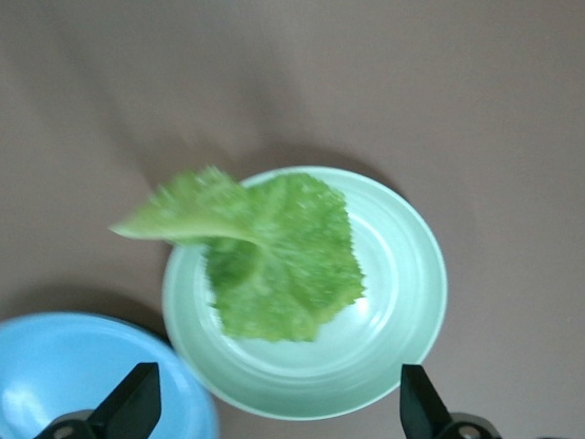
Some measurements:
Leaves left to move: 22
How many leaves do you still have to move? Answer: I have 22 leaves left to move.
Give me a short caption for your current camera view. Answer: A lettuce leaf resting on a mint plate beside a blue dish.
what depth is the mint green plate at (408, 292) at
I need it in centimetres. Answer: 30.2
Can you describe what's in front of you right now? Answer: A green lettuce leaf lies on a pale mint-green plate, with part of a blue dish at the lower left and my two dark gripper fingers at the bottom edge.
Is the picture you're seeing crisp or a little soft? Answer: It looks a little soft, without much fine detail.
